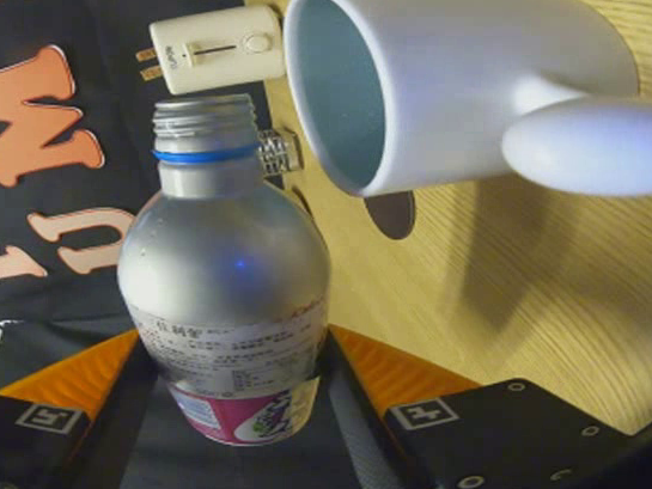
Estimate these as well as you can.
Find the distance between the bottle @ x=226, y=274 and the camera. about 9.4cm
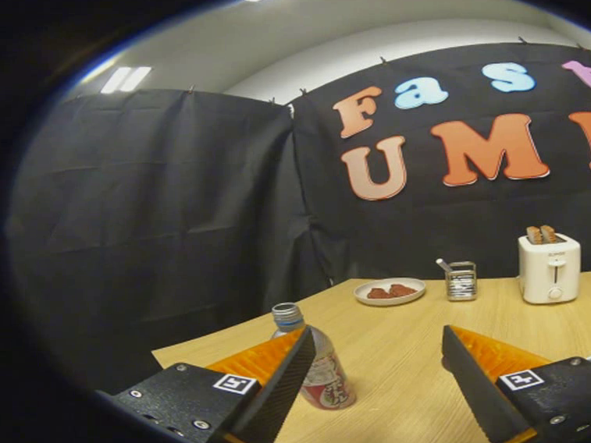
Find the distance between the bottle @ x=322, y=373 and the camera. about 22.1cm
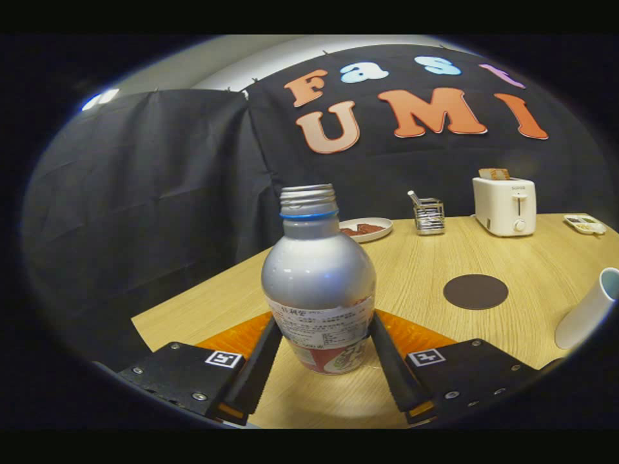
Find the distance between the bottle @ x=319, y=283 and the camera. about 9.5cm
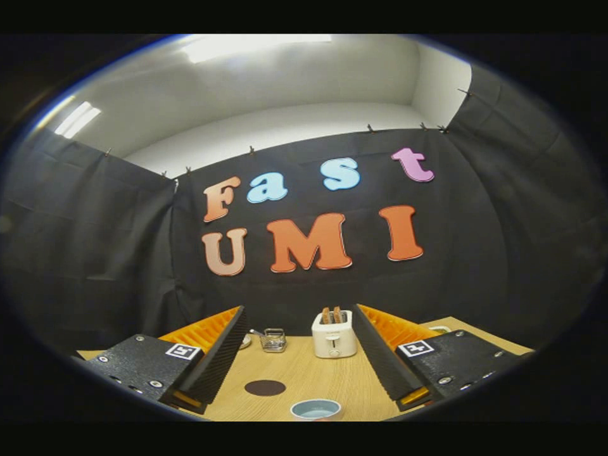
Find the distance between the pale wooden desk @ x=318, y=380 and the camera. about 42.2cm
